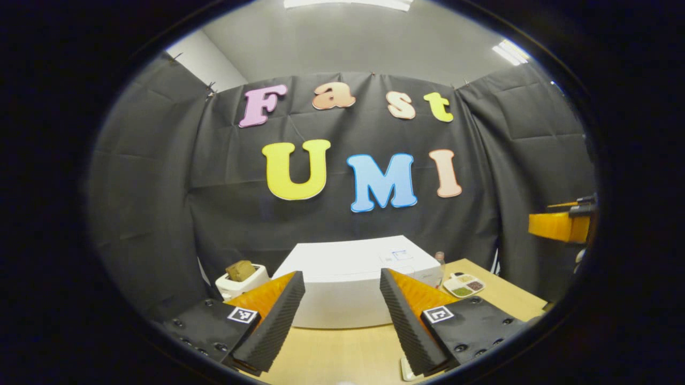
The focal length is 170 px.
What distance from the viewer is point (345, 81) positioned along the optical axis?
92.0 cm

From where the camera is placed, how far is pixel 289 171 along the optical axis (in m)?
0.810

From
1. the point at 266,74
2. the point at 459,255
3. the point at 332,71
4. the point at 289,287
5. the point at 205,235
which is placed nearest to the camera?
the point at 289,287

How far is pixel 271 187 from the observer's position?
77.7 centimetres

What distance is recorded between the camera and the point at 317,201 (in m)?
0.808

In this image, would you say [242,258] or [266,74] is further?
[266,74]

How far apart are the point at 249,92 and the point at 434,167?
1.333m

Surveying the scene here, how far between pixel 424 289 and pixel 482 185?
3.695 ft

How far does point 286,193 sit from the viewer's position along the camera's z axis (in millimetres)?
786

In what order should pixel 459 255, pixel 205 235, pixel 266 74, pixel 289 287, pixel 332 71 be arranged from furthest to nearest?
pixel 266 74
pixel 332 71
pixel 459 255
pixel 205 235
pixel 289 287

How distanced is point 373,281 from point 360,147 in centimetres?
72.8

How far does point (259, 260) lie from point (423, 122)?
1.312 meters

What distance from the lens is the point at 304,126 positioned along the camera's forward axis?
861 millimetres

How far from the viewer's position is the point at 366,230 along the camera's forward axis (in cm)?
81.8

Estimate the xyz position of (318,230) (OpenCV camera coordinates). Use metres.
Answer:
(-0.111, 0.190, 0.790)

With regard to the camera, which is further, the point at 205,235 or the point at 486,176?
the point at 486,176

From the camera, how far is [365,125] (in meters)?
0.883

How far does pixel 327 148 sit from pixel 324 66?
93.1 cm

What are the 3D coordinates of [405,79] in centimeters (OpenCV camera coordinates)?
(48.5, -98.6, 94.3)

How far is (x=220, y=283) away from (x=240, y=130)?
2.893ft

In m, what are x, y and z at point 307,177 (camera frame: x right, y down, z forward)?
(-0.168, -0.099, 0.825)

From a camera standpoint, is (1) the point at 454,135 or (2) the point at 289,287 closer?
(2) the point at 289,287

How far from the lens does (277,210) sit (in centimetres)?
77.3
